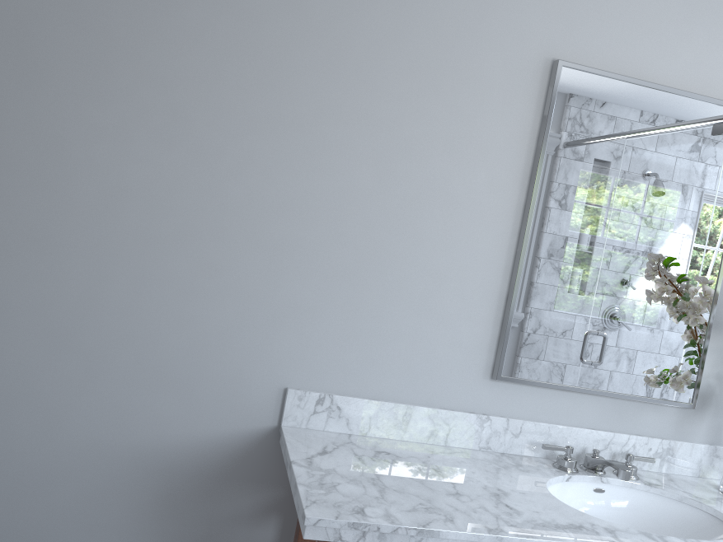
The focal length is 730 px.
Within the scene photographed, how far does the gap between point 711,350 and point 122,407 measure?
1.84 m

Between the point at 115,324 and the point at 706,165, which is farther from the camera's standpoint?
the point at 706,165

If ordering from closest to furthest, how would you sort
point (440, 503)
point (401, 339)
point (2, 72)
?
point (440, 503)
point (2, 72)
point (401, 339)

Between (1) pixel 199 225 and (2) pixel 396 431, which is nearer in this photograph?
(1) pixel 199 225

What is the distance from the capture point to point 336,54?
2.06m

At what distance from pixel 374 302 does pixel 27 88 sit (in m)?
1.10

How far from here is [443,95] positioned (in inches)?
83.7

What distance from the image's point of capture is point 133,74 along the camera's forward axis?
196cm

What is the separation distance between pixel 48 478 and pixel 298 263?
0.91 metres

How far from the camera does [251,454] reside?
212 cm

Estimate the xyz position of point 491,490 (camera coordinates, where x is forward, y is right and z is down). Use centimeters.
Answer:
(188, 33, 56)

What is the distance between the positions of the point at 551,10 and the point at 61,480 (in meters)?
1.95

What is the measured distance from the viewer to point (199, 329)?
2.06 meters

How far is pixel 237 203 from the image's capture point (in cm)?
204

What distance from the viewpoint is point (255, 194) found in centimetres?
205

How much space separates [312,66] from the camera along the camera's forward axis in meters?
2.05

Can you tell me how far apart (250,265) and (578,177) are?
1015 mm

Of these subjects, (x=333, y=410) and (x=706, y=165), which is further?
(x=706, y=165)

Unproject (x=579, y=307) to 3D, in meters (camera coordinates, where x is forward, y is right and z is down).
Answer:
(2.24, 0.67, 0.11)

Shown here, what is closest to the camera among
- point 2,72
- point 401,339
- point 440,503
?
point 440,503

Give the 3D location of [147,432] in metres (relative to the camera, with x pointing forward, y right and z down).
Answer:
(2.06, -0.60, 0.45)

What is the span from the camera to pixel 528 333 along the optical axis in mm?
2218

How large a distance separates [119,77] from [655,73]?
159 cm
